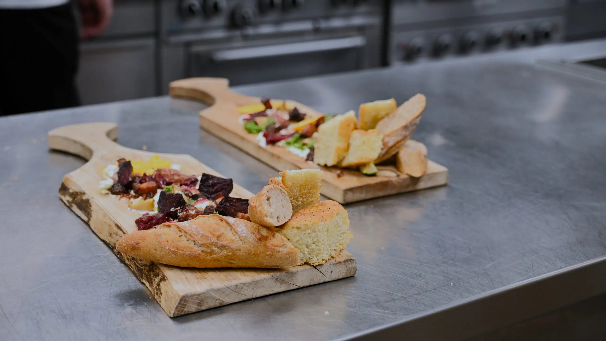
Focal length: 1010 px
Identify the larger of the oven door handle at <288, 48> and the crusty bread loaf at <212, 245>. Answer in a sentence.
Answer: bigger is the oven door handle
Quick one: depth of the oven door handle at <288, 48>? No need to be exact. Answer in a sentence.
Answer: Its depth is about 9ft.
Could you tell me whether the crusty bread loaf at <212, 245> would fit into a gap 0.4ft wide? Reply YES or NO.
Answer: YES
